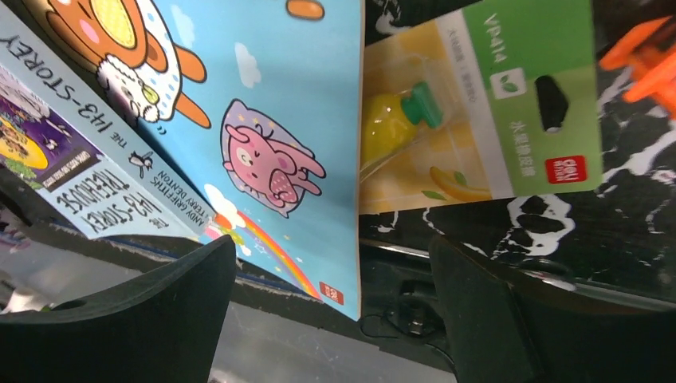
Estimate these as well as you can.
Input: how far is it point (141, 227) to the green-and-yellow card packet @ (494, 104)
Give it in inches. A rough figure will do. Format: JSON
Output: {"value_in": 9}
Input: camera to the green-and-yellow card packet @ (494, 104) distance pls
Give it in inches. A rough figure will do. Format: JSON
Output: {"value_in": 4}
Input: In terms of distance to the camera, which is greater: point (469, 121) or point (104, 79)? Format: JSON
Output: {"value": "point (104, 79)"}
Input: Can you tell how far point (108, 96) is from the camera (inches)? A rough figure will do. Format: JSON
Output: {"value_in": 7}
Input: I'm trying to figure out if point (587, 144) or point (141, 227) is closer to the camera. Which? Format: JSON
Output: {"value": "point (587, 144)"}
Input: how far between point (151, 51) and point (108, 96)
Give it in inches. A rough figure will do. Format: JSON
Output: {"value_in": 2}
Input: How far is point (151, 51) from me, looking through this camera (inches)? A rough figure will do. Format: JSON
Output: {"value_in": 5}
Input: From where this photo was taken, how far away is point (376, 24) (inches)? A rough figure will do. Format: JSON
Output: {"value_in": 4}
